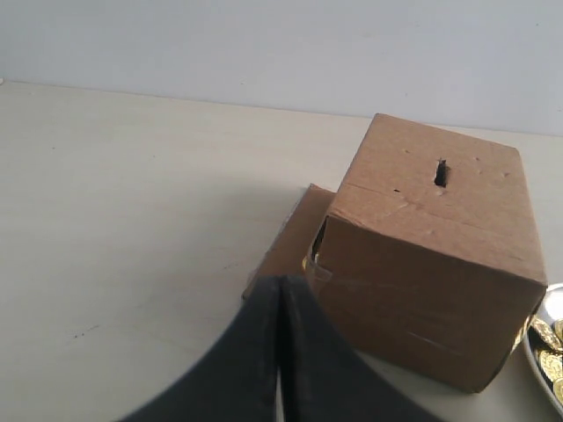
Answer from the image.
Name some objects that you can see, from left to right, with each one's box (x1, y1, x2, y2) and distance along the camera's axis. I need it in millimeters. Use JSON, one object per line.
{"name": "brown cardboard box", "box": [243, 185, 334, 299], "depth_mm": 400}
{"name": "brown cardboard box", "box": [307, 115, 546, 392], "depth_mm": 267}
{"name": "round metal bowl", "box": [523, 283, 563, 418], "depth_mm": 373}
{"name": "gold coin", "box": [531, 316, 563, 353], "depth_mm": 343}
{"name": "gold coin", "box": [537, 349, 563, 382], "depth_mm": 322}
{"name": "gold coin", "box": [553, 319, 563, 341], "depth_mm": 356}

